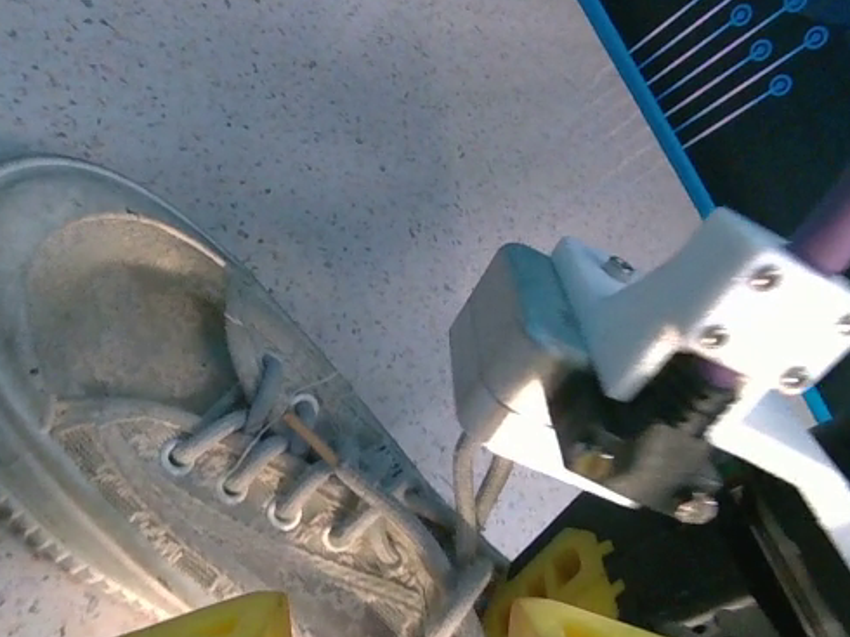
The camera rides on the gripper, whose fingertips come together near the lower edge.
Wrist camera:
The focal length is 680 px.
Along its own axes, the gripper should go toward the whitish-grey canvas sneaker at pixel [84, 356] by 3 inches left and 0 inches up.
